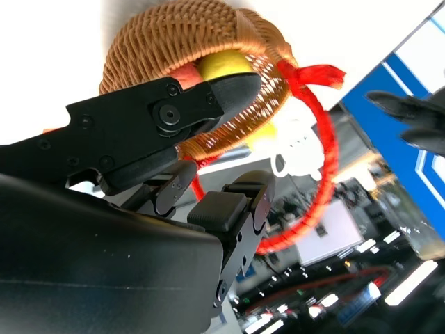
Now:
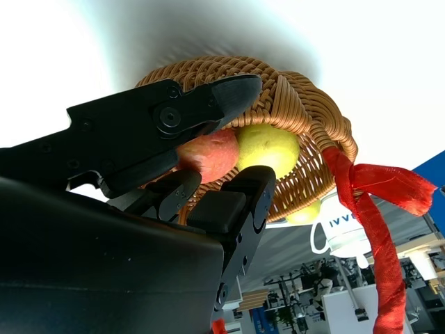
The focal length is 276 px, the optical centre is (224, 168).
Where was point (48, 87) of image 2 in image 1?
[37, 44]
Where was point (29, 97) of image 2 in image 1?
[20, 55]
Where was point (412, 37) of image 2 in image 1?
out of view
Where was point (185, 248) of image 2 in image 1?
on the gripper
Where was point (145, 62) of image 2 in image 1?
[122, 12]
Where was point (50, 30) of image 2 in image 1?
out of view
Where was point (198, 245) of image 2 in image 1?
on the gripper
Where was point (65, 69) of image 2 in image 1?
[53, 25]
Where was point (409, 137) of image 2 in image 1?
[340, 60]
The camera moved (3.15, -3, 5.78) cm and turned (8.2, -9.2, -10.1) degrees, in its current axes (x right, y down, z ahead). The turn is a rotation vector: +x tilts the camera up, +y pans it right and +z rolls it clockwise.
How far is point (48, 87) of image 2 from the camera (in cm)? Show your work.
Match in image 1: (37, 44)
Lens distortion: small
With the camera's turn undone = (37, 44) rotated by (-8.2, 9.2, 10.1) degrees = (121, 74)
Shift in x = 121 - 48 = 73 px
Pixels from centre = 121 - 224 = -103 px
Depth = (focal length · move right - pixels from centre · move ahead) / shift = (276 · 3.15 - (-103) · 5.78) / 73 = (869.4 - (-595.34)) / 73 = 1464.74 / 73 = 20.1 cm
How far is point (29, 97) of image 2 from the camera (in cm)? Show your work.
Match in image 1: (20, 55)
Lens distortion: small
With the camera's turn undone = (20, 55) rotated by (-8.2, 9.2, 10.1) degrees = (105, 81)
Shift in x = 105 - 29 = 76 px
Pixels from centre = 105 - 224 = -119 px
Depth = (focal length · move right - pixels from centre · move ahead) / shift = (276 · 3.15 - (-119) · 5.78) / 76 = (869.4 - (-687.82)) / 76 = 1557.22 / 76 = 20.5 cm
